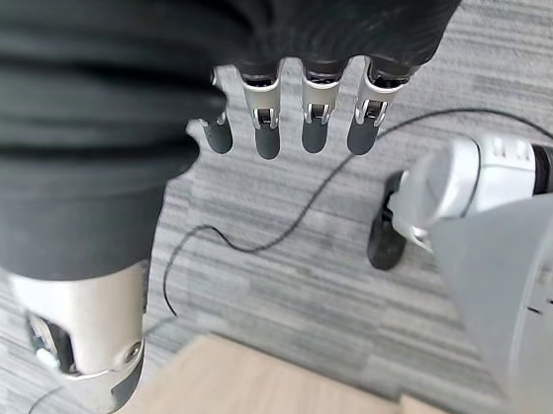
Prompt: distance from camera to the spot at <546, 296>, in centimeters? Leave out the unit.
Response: 14.9

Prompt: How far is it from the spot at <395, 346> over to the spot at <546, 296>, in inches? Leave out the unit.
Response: 20.7

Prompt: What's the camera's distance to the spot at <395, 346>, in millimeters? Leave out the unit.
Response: 611

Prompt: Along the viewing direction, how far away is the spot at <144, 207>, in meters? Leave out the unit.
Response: 0.064

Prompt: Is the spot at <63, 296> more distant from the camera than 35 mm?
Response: Yep.

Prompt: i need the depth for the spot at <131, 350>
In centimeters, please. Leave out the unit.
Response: 8.3

